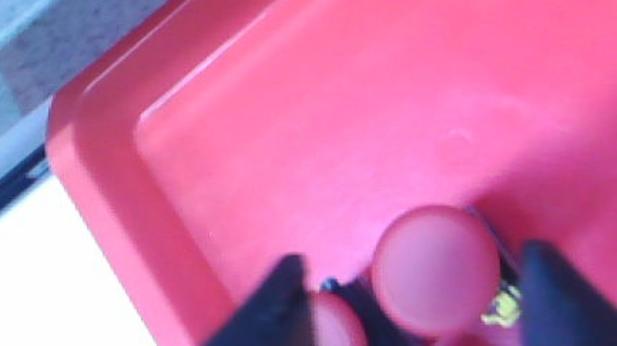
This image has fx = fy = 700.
Prompt: Looking at a transparency of this image from its reverse side, is the red tray near (x=569, y=12) to the right or left?
Response: left

Prompt: Does a leftward nudge carry the red cap near (x=435, y=268) toward the centre or away from the centre of the image?
Response: toward the centre

